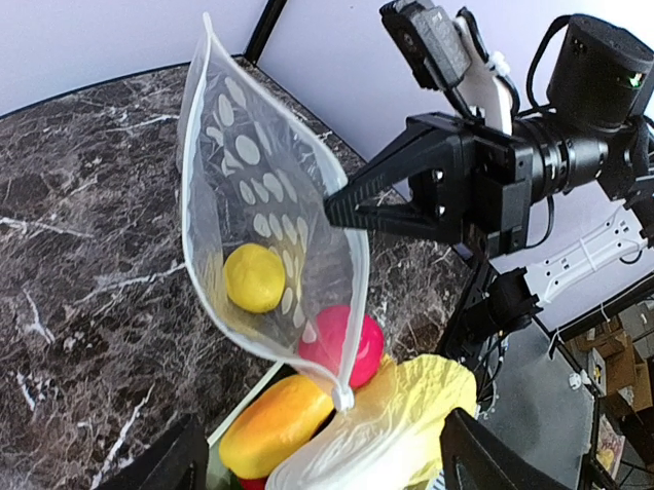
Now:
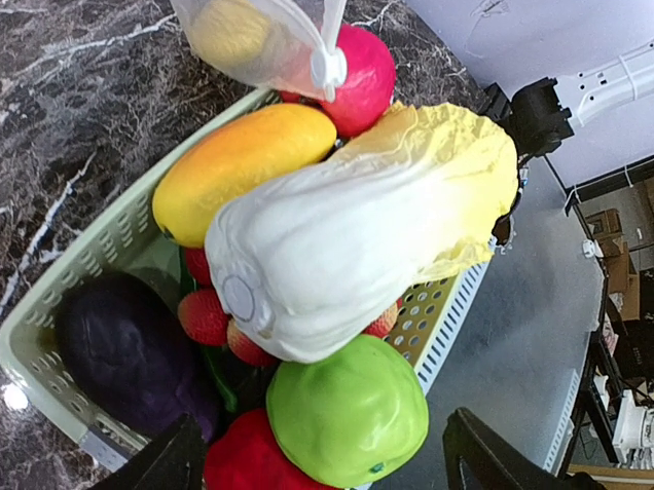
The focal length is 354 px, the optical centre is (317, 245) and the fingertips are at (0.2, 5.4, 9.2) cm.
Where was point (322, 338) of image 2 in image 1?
out of view
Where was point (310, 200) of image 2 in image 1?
[328, 482]
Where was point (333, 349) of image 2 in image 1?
out of view
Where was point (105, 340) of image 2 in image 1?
out of view
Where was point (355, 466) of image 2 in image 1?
out of view
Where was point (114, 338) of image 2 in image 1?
out of view
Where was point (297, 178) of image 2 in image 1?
[320, 460]
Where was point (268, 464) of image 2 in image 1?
out of view
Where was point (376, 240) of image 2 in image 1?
out of view
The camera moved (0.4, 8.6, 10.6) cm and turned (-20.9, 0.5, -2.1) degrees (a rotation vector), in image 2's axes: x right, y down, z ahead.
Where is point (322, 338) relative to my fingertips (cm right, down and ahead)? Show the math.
In image 1: out of view, so can't triangulate
Depth by eye ~ 12.4 cm
Right of the camera = (x - centre x) * depth / focal length = (322 - 317) * 12.4 / 354 = 0.2 cm
Down from the camera = (y - centre y) * depth / focal length = (338 - 245) * 12.4 / 354 = 3.3 cm
Offset = (right, down, depth) - fingertips = (0.2, 3.3, 12.4) - (0.2, 5.4, 9.2) = (0.0, -2.1, 3.2) cm
If I closed now, would that point be between the fingertips? no
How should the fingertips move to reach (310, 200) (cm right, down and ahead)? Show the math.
In image 1: (328, 482)
Lens distortion: too large to triangulate
Depth by eye ~ 12.0 cm
Right of the camera = (x - centre x) * depth / focal length = (310 - 317) * 12.0 / 354 = -0.2 cm
Down from the camera = (y - centre y) * depth / focal length = (200 - 245) * 12.0 / 354 = -1.5 cm
Offset = (right, down, depth) - fingertips = (-0.2, -1.5, 12.0) - (0.2, 5.4, 9.2) = (-0.4, -6.9, 2.8) cm
If I closed now, would that point be between the fingertips? no
